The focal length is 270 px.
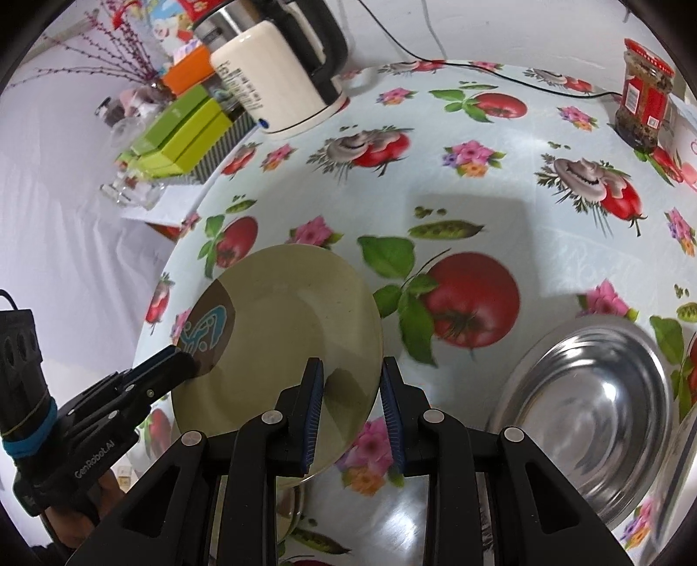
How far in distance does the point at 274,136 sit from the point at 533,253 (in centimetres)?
36.6

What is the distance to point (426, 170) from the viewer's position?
0.21m

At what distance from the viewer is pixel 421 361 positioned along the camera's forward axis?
0.523ft

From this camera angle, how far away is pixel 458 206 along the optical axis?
0.619 ft

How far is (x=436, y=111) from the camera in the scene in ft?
0.80

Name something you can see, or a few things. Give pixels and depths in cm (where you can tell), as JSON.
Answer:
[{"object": "plate", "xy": [287, 335], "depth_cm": 15.0}, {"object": "steel bowl", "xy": [588, 400]}]

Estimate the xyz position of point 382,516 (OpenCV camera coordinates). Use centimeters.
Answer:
(2.2, 14.1, 12.8)

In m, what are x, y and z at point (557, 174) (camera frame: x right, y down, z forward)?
(0.182, -0.106, 0.162)

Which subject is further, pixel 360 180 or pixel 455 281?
pixel 360 180

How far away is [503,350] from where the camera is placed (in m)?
0.14

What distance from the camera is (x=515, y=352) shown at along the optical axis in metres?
0.14

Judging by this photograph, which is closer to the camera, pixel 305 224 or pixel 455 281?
pixel 455 281

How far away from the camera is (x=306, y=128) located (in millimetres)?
318

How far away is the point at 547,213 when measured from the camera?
156mm

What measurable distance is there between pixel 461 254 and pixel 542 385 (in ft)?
0.34

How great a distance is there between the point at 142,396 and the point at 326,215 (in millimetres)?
207

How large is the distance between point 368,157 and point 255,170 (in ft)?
0.56

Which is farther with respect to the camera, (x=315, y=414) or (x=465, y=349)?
(x=465, y=349)
